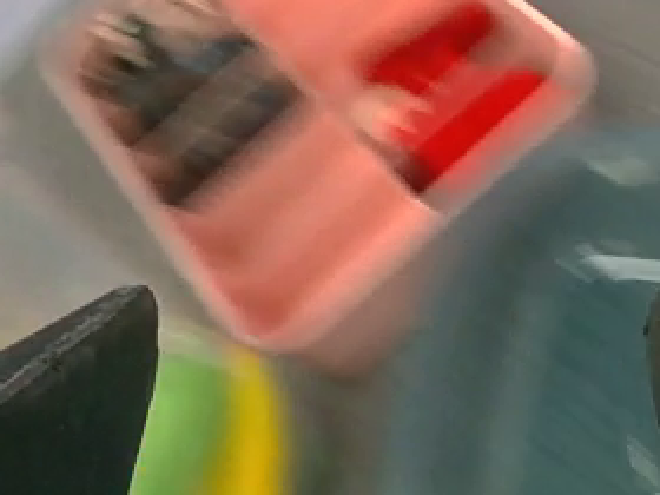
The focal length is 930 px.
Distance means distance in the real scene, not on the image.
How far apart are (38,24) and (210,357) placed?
0.499m

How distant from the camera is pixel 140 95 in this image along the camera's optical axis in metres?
0.583

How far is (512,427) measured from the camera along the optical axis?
48.6cm

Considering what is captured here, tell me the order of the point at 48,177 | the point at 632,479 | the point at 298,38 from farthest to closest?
the point at 48,177
the point at 298,38
the point at 632,479

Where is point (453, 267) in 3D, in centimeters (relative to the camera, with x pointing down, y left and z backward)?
(1.0, -6.2, -45.5)

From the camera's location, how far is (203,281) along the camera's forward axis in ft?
1.658

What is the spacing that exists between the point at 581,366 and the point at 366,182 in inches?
6.16

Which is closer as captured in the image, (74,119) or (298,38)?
(298,38)

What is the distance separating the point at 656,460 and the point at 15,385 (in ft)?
1.334

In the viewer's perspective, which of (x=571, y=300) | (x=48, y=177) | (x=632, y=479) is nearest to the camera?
(x=632, y=479)

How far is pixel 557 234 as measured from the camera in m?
0.482

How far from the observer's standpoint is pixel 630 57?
54.6 centimetres

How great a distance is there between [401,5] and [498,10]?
113 mm

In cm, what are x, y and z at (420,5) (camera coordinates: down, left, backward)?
(-16.4, -6.2, -61.6)

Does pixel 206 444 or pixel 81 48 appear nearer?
pixel 206 444

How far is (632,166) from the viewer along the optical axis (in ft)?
1.464

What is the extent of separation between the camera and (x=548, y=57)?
48.7 centimetres

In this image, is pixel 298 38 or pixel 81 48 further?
pixel 81 48

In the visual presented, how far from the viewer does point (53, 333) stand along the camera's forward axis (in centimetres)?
12.3

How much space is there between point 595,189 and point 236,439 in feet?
0.711

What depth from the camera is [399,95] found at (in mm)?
533

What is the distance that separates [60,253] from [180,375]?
0.076m

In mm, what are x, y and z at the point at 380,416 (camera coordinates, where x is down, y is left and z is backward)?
(94, -29, -521)
